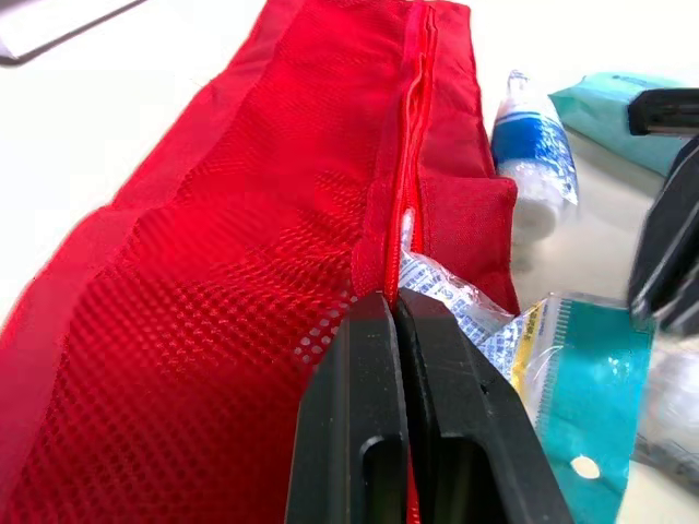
Question: I need to know which of the point at (523, 109) and the point at (114, 260) is farther from the camera.
Answer: The point at (523, 109)

Question: From the camera, how far is the point at (182, 263) in inches? No need to be exact.
Answer: Approximately 5in

Question: How far into the scene is the point at (486, 211), counting from the camera in inches? No need to be exact.
Answer: Approximately 7in

Question: Can you tell how far the point at (160, 264) is from the camera in inches? No need to be exact.
Answer: Approximately 5in

Question: Looking at this photo, is the point at (322, 382) or the point at (95, 497) farther from where the picture was taken?
Answer: The point at (95, 497)

